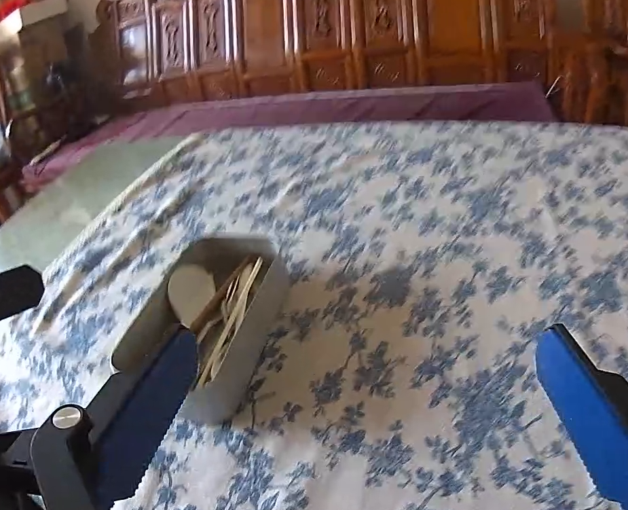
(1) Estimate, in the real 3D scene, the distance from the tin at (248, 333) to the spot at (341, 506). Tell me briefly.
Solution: The Euclidean distance from the tin at (248, 333) to the spot at (341, 506) measures 0.176 m.
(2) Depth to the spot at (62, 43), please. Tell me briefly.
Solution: The spot at (62, 43) lies at roughly 1.692 m from the camera.
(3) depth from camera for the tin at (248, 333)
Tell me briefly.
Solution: From the lens, the tin at (248, 333) is about 0.380 m away.
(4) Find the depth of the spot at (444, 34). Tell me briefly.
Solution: The range from the camera to the spot at (444, 34) is 1.201 m.
